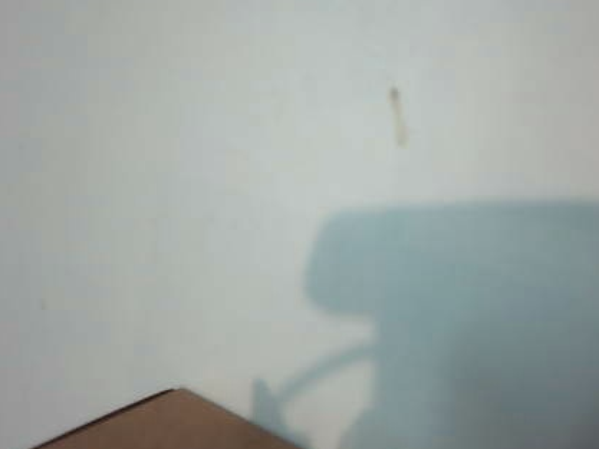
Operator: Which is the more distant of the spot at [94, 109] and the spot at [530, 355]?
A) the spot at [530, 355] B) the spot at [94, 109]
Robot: B
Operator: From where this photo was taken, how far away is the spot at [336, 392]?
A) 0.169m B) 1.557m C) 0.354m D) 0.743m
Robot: A
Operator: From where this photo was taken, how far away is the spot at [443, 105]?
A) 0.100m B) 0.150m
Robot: B
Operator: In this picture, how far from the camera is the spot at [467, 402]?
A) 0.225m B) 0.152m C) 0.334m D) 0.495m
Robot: B
